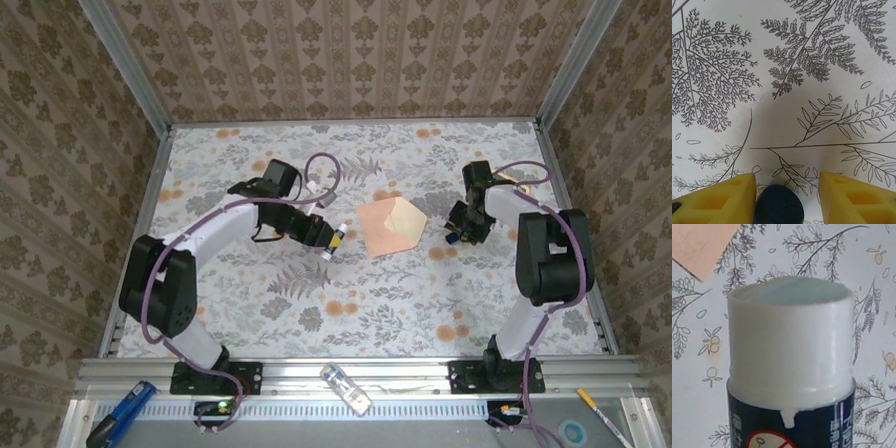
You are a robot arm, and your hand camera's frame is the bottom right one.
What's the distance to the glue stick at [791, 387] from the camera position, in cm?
7.1cm
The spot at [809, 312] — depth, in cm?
6.9cm
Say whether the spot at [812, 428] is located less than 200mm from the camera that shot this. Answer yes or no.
yes
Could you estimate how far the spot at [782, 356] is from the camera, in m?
0.070m
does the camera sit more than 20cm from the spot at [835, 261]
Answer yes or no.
yes
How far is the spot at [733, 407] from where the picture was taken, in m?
0.078m
